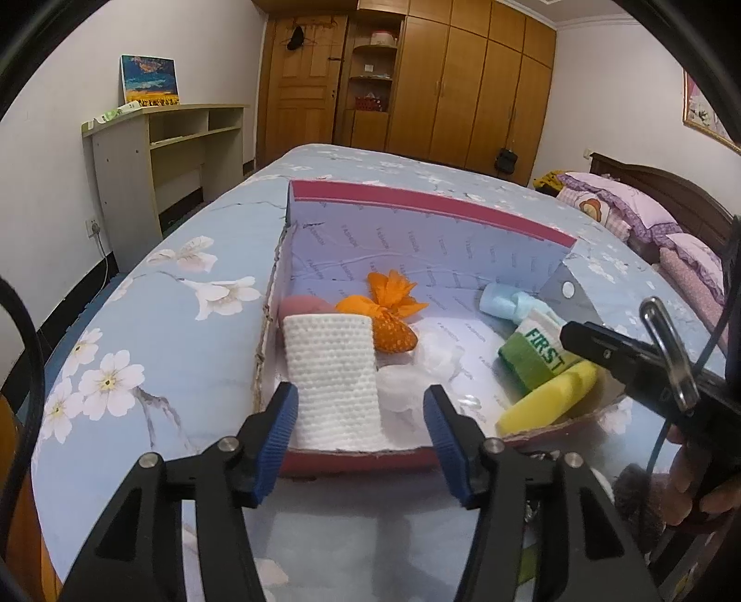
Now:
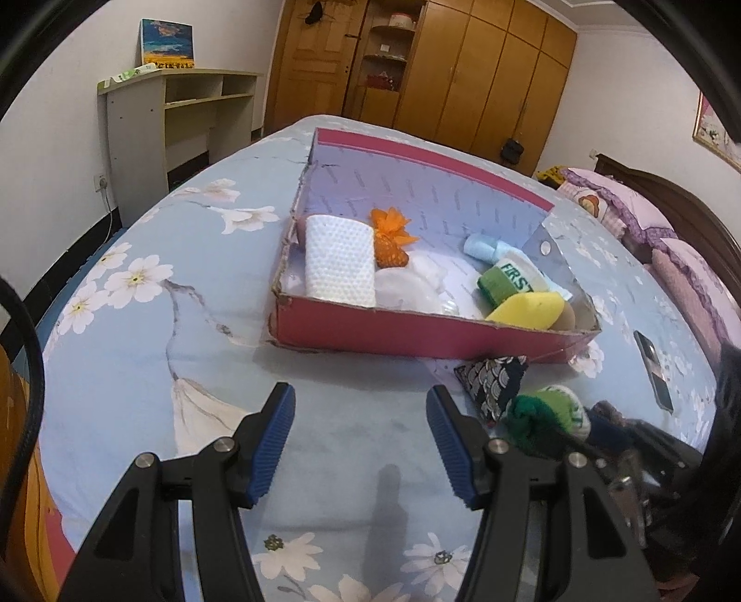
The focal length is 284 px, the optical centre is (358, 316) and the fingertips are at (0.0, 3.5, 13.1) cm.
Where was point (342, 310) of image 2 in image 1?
[337, 459]
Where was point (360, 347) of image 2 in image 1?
[365, 472]
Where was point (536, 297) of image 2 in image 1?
[568, 380]
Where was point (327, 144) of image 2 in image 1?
[306, 200]
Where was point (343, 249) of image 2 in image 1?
[334, 357]
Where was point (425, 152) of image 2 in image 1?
[426, 197]
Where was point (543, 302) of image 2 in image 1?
[576, 383]
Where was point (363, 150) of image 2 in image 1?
[350, 202]
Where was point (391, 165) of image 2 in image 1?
[386, 216]
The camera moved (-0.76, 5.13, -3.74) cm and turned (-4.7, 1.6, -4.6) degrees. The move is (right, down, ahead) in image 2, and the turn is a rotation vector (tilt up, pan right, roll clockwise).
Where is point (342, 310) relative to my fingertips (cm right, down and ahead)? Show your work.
In image 1: (337, 459)
Lens distortion: too large to triangulate
Estimated depth ≈ 14.7 cm
Right of the camera = (x - centre x) × depth / focal length = (342 - 358) × 14.7 / 284 = -0.8 cm
Down from the camera = (y - centre y) × depth / focal length = (310 - 316) × 14.7 / 284 = -0.3 cm
Offset = (right, down, depth) - fingertips = (-0.8, -0.3, 14.7) - (0.0, 3.5, 13.1) = (-0.8, -3.8, 1.6) cm
Between the fingers? no
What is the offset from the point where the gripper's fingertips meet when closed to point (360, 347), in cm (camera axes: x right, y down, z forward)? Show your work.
In image 1: (365, 472)
Lens distortion: too large to triangulate
Estimated depth ≈ 17.5 cm
Right of the camera = (x - centre x) × depth / focal length = (360 - 358) × 17.5 / 284 = 0.1 cm
Down from the camera = (y - centre y) × depth / focal length = (347 - 316) × 17.5 / 284 = 1.9 cm
Offset = (right, down, depth) - fingertips = (0.1, 1.9, 17.5) - (0.0, 3.5, 13.1) = (0.1, -1.6, 4.4) cm
Between the fingers? no
